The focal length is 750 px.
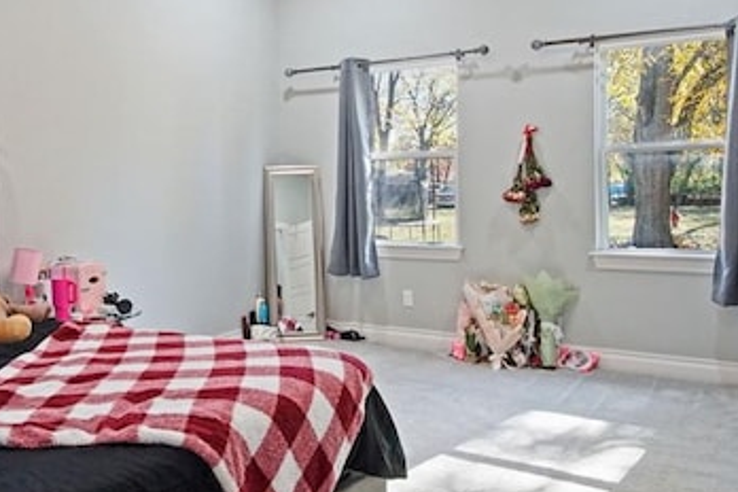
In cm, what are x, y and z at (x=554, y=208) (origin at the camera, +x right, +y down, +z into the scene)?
(118, -25, 496)

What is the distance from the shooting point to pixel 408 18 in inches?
210

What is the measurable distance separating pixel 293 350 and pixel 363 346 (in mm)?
3039

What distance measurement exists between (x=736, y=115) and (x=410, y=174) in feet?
6.99

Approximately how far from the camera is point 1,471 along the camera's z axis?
1.44 meters

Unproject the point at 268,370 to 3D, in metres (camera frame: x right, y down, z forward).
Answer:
(-0.30, 0.36, 2.20)

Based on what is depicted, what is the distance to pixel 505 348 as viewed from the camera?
16.2 ft

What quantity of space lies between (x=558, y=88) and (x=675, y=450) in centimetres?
238

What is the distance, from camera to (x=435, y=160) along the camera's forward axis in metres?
5.42

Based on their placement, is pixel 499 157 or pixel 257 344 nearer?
pixel 257 344

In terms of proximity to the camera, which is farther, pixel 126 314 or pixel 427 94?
pixel 427 94

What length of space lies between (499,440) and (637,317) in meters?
1.69

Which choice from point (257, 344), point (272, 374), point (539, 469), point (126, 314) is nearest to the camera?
point (272, 374)

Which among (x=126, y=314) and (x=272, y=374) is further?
(x=126, y=314)

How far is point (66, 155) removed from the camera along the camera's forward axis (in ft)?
13.4

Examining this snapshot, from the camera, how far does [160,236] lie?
4781 millimetres

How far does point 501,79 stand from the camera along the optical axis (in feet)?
16.6

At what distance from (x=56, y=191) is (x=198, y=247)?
1250 millimetres

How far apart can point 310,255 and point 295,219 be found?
300mm

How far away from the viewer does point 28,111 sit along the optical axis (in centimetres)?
386

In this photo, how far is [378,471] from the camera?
2.37 m

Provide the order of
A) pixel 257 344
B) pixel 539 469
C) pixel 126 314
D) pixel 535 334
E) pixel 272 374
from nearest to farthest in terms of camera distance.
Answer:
pixel 272 374
pixel 257 344
pixel 539 469
pixel 126 314
pixel 535 334

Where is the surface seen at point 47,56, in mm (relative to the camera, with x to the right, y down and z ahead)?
(-1769, -1044, 3944)
